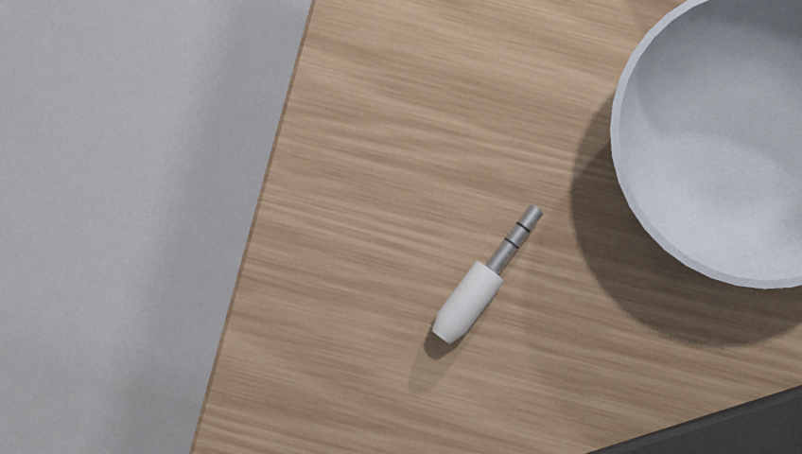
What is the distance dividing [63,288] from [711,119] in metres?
0.958

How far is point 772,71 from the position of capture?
0.355 m

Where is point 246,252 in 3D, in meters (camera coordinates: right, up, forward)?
(-0.060, -0.010, 0.358)

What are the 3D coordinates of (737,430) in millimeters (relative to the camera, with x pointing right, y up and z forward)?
(124, -75, 343)

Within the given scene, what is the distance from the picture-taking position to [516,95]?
1.184 ft

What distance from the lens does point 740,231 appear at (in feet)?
1.150

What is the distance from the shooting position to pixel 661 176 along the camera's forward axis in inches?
13.88

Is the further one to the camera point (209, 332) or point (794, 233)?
point (209, 332)

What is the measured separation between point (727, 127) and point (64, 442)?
0.990 metres

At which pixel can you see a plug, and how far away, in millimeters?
[481, 282], 344 millimeters

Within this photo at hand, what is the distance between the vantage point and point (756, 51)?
35.3 centimetres

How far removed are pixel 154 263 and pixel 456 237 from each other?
85.2cm

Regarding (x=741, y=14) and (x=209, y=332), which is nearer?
(x=741, y=14)

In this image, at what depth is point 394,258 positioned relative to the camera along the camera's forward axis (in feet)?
1.172

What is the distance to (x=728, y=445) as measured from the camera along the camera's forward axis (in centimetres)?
34.3

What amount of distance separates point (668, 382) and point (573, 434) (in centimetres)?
4.1

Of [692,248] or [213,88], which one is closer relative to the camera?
[692,248]

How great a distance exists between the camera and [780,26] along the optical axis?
1.131 feet
